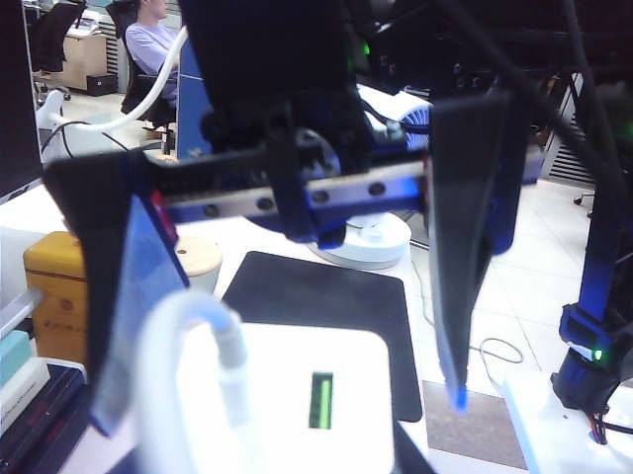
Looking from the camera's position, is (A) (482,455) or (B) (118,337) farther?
(A) (482,455)

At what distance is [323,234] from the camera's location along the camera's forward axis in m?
0.19

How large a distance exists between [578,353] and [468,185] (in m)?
0.50

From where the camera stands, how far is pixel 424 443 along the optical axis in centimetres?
46.7

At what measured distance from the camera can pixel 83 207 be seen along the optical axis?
0.446 feet

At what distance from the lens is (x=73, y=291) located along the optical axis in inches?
17.28

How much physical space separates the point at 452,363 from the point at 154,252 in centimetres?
9.7

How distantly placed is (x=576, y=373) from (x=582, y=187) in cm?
461.4

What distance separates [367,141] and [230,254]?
61.8 cm

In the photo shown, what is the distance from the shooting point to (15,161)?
0.43m

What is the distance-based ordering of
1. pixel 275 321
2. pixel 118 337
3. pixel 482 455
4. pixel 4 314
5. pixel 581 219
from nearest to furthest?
pixel 118 337
pixel 4 314
pixel 275 321
pixel 482 455
pixel 581 219

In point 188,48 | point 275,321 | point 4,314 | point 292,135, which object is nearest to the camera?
point 292,135

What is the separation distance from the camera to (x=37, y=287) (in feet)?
1.43

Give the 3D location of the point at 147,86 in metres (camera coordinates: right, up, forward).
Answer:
(-1.058, 0.910, 2.696)

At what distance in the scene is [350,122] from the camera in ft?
0.53

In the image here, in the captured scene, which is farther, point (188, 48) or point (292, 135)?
point (188, 48)

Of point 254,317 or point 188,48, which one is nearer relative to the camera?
point 254,317

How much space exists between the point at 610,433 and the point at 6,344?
62.3 cm

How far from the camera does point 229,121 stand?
16.0 centimetres

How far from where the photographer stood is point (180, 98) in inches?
93.27

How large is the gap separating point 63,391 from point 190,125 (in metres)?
2.21

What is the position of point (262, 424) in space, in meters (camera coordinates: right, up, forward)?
(-0.012, -0.035, 0.084)

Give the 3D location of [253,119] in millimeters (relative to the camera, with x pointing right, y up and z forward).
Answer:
(-25, 42, 157)
